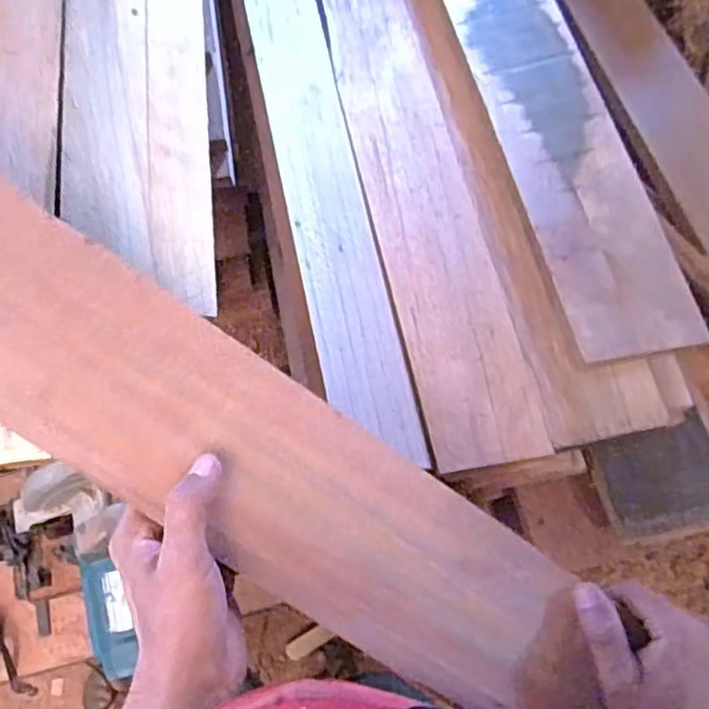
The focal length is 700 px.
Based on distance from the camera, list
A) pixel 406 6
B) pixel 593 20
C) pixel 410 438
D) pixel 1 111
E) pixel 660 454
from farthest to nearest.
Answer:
pixel 593 20
pixel 406 6
pixel 660 454
pixel 410 438
pixel 1 111

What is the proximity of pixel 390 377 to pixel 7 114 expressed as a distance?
38.3 centimetres

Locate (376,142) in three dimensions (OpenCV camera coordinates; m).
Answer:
(0.019, -0.231, 0.791)

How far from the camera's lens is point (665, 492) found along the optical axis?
2.330 ft

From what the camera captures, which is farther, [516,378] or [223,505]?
[516,378]

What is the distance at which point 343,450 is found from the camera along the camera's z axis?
1.371 feet

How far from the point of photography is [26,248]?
0.359 metres

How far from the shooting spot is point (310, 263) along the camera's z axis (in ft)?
2.134

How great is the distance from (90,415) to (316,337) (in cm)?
27.4

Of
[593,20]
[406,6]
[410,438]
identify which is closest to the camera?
[410,438]

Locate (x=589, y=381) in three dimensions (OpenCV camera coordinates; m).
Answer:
(0.213, 0.027, 0.679)

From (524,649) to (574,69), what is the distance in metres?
0.614

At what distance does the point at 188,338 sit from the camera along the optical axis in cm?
38.9

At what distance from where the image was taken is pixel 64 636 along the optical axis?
0.710m

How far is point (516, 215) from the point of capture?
2.472 ft

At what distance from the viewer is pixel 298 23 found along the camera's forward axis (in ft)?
2.750

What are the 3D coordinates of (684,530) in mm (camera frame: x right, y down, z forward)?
(312, 171, 706)

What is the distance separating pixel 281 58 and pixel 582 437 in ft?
1.658

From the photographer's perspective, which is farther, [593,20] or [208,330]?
[593,20]

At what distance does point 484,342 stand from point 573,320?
8.1cm

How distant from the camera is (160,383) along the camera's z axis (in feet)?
1.252

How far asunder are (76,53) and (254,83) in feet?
0.850

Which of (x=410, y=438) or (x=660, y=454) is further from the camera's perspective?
(x=660, y=454)
